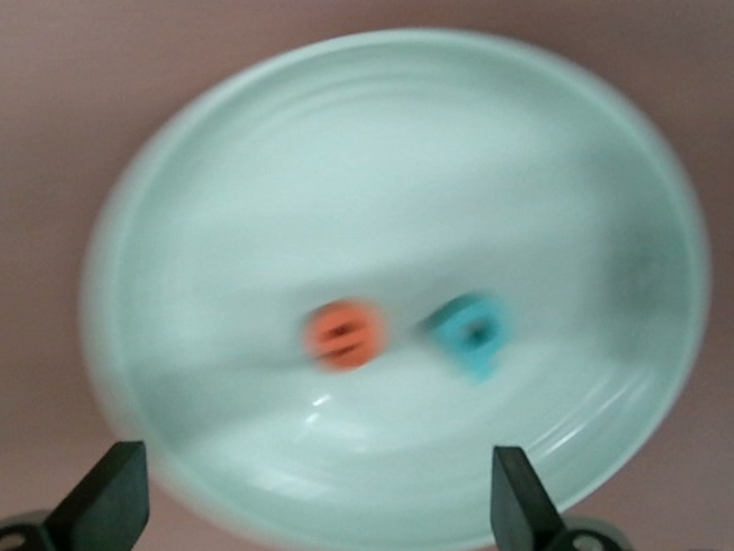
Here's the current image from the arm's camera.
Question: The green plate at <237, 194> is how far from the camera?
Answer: 19.3 centimetres

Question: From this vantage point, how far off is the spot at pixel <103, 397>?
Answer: 23.5 centimetres

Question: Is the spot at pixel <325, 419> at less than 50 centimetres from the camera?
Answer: yes

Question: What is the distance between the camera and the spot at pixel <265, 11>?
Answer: 17.3 centimetres

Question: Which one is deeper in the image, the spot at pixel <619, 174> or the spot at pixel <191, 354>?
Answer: the spot at pixel <191, 354>

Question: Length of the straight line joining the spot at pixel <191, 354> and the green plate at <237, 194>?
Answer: 6.4 centimetres

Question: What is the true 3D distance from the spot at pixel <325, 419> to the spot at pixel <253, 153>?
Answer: 11.0 centimetres

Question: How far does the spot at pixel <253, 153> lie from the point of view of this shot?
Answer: 18.5 centimetres

